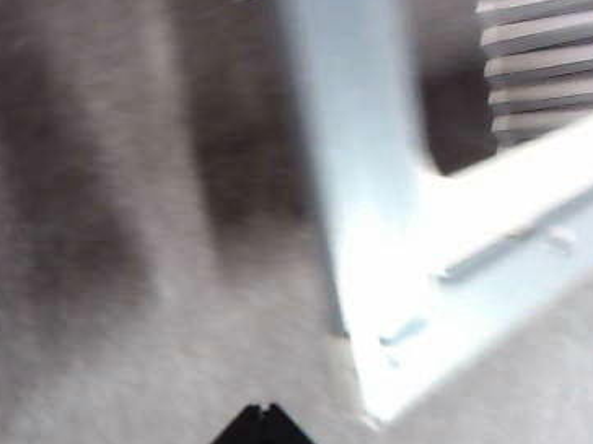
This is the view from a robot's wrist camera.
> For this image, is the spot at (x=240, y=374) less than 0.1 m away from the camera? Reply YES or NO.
NO.
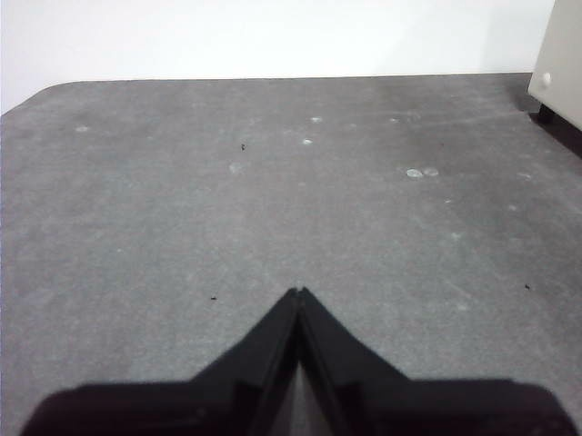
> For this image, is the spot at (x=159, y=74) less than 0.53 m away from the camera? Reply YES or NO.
NO.
